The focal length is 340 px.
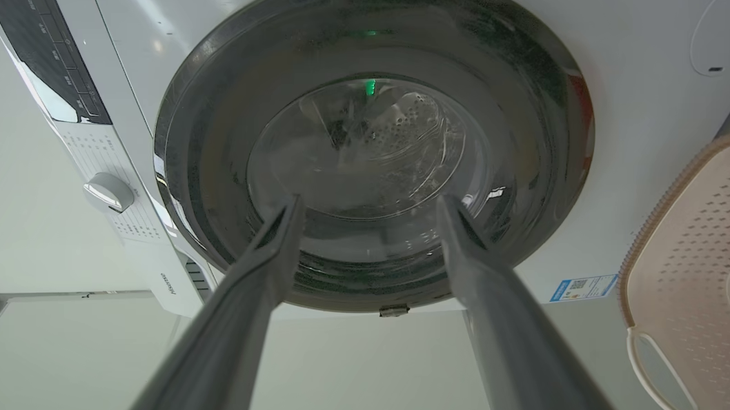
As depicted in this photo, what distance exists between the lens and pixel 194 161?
35.1 cm

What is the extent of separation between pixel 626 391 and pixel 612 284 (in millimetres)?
232

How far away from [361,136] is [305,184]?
100 millimetres

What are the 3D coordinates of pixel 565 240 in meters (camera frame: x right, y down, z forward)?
(0.309, 0.055, 0.524)

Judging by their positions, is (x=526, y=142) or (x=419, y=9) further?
(x=526, y=142)

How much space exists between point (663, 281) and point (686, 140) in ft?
0.626

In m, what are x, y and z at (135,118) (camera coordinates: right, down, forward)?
(-0.253, -0.096, 0.363)

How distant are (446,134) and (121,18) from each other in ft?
1.164

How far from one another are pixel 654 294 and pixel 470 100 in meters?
0.388

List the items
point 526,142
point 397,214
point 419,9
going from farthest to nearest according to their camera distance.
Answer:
point 397,214 → point 526,142 → point 419,9

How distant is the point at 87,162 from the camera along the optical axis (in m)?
0.405

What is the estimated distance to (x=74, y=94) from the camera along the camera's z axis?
1.141 feet

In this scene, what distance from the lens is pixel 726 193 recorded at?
0.358 metres

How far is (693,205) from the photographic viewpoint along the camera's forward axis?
1.223 feet

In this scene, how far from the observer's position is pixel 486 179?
425 mm

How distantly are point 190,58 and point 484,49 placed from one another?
253 millimetres

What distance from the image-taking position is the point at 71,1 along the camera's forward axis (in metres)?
0.289

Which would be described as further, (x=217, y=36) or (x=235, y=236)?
(x=235, y=236)

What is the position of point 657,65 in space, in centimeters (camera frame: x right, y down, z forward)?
(32.8, -15.6, 36.0)

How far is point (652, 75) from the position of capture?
36.7cm

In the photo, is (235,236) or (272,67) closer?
(272,67)

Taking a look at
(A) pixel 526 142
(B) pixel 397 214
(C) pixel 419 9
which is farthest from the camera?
(B) pixel 397 214

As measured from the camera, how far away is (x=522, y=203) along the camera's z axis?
0.428 meters
